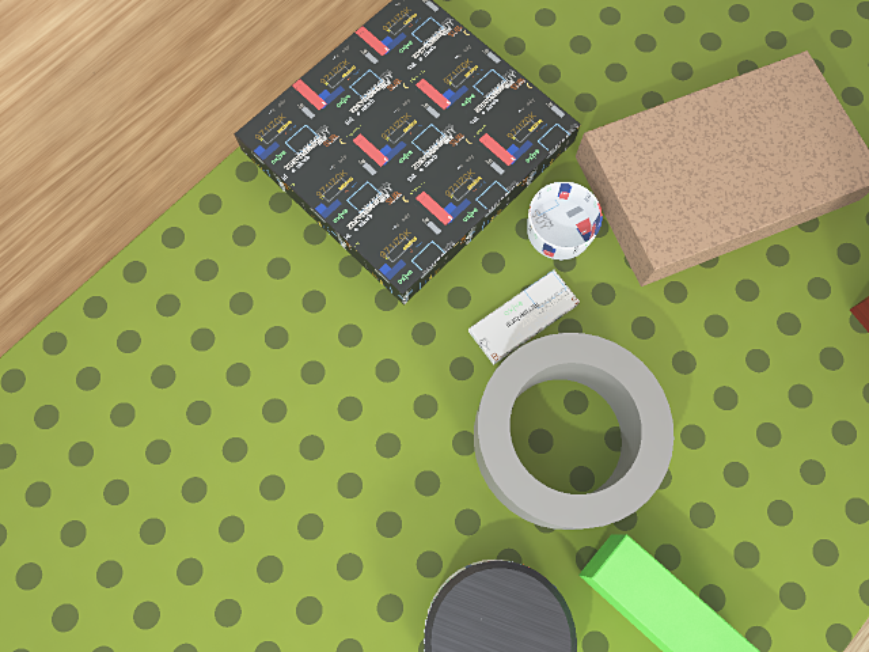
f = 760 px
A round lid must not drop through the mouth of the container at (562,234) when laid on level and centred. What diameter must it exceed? Approx. 4.6 cm
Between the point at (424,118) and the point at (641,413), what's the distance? Approx. 24.2 cm
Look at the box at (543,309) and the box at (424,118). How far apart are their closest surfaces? Approx. 4.3 cm
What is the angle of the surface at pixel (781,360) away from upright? Approx. 90°
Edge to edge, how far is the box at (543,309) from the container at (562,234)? Approx. 1.0 cm
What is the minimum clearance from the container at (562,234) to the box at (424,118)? Approx. 1.3 cm
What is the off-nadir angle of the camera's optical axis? Approx. 16°
